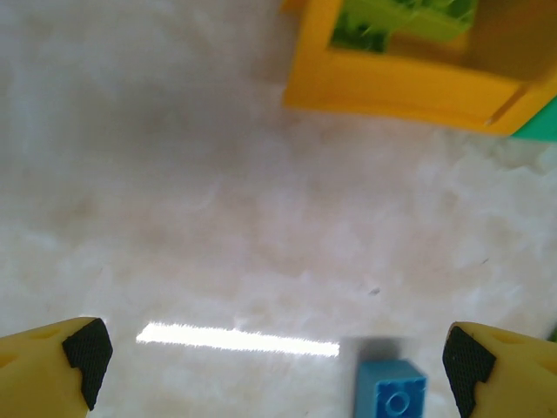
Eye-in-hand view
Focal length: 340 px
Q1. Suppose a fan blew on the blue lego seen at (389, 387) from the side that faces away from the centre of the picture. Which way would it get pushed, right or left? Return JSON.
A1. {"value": "left"}

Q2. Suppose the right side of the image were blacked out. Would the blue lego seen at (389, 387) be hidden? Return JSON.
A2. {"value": "yes"}

